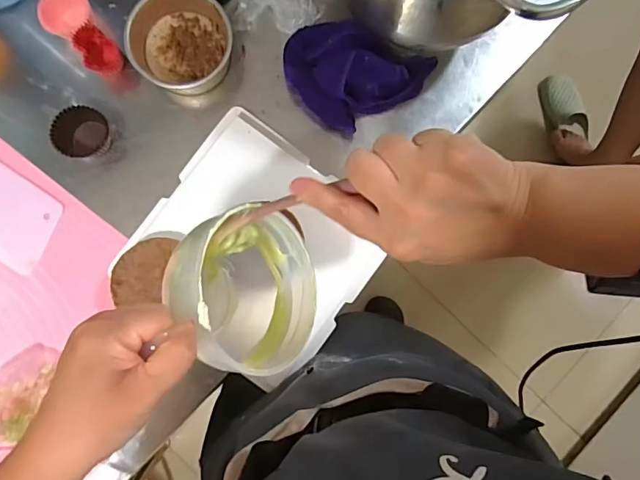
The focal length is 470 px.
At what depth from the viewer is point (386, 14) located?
0.473 m

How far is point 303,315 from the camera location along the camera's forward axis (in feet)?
1.308

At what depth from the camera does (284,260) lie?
413 millimetres

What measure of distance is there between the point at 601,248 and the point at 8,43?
0.682m

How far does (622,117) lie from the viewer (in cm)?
115.2

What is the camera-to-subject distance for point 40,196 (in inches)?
21.45

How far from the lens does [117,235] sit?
21.65 inches

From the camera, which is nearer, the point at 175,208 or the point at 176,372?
the point at 176,372

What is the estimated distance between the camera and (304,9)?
1.750 feet

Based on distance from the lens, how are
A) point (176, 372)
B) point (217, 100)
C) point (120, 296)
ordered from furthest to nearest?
point (217, 100), point (120, 296), point (176, 372)

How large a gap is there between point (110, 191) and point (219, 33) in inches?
8.75

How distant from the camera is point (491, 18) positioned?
46.6cm

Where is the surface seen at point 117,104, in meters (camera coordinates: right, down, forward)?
(-0.233, -0.157, 0.559)

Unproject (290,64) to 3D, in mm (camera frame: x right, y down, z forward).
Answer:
(-33, -199, 540)

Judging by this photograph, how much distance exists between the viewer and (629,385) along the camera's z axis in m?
1.369

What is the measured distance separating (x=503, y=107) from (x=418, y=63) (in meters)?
1.099

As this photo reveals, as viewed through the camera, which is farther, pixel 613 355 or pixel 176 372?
pixel 613 355

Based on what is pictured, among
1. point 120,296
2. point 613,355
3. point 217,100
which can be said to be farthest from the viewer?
point 613,355

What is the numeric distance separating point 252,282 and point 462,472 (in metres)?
0.234

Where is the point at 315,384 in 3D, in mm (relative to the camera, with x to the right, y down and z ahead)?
(-4, 140, 458)

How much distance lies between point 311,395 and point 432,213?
265mm

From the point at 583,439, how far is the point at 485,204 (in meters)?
1.452
